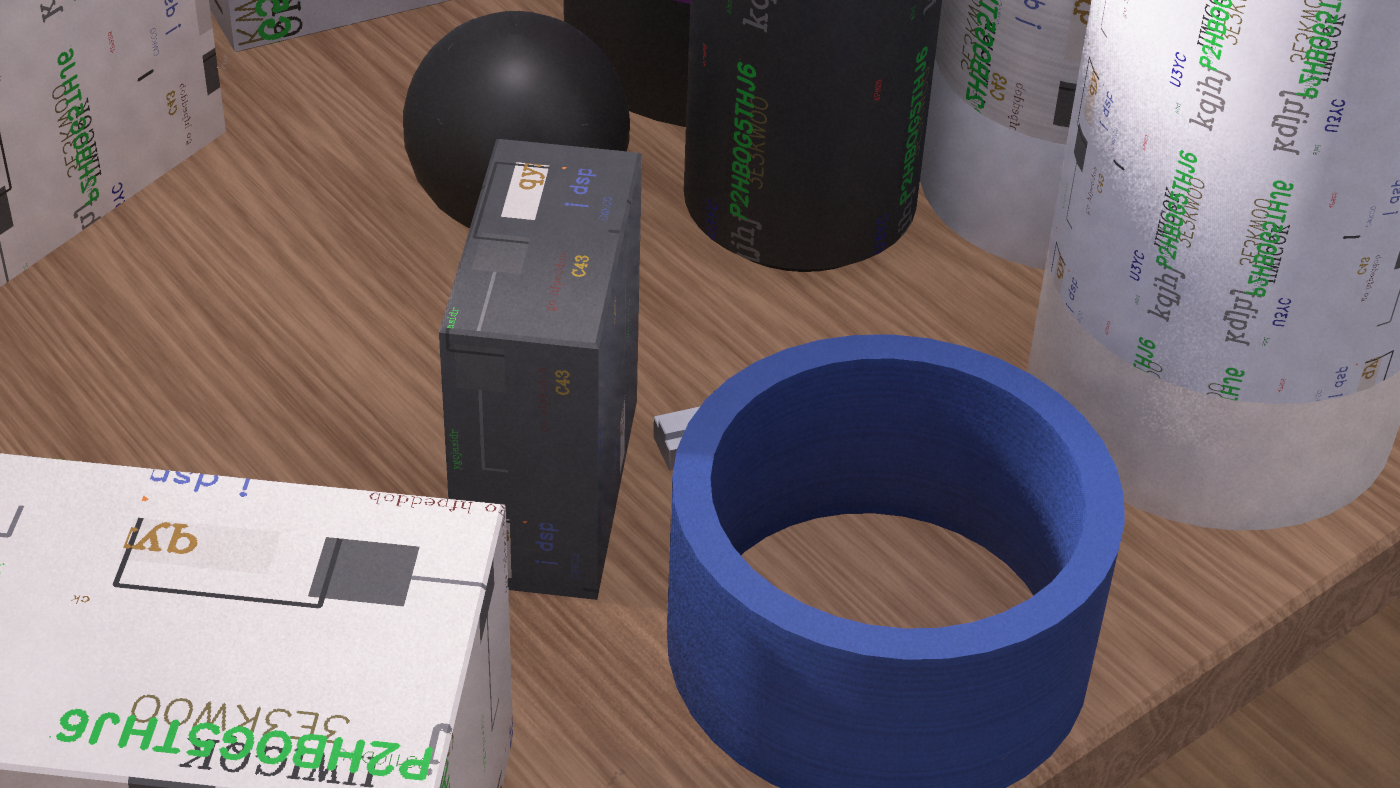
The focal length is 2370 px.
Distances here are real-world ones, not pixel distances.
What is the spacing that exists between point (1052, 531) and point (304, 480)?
0.556ft

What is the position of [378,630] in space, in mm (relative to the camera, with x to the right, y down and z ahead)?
(-57, 42, 418)

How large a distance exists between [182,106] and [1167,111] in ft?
0.875

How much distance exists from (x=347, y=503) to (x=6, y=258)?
0.606 feet

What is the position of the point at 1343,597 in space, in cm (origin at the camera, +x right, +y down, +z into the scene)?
(14.7, 4.6, 54.0)

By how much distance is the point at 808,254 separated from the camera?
58.9cm

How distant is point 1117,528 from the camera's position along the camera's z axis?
1.550 ft

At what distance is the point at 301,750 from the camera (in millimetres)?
398

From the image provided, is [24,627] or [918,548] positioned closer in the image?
[24,627]

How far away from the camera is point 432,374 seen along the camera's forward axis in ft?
1.865

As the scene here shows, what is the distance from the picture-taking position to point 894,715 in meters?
0.458

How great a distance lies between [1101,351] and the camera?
526 millimetres

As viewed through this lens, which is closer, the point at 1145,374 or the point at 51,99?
the point at 1145,374

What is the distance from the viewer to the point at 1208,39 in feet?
1.507

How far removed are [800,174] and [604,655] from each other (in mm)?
134

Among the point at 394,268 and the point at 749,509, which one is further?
the point at 394,268

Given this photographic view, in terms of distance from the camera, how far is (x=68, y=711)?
403 millimetres
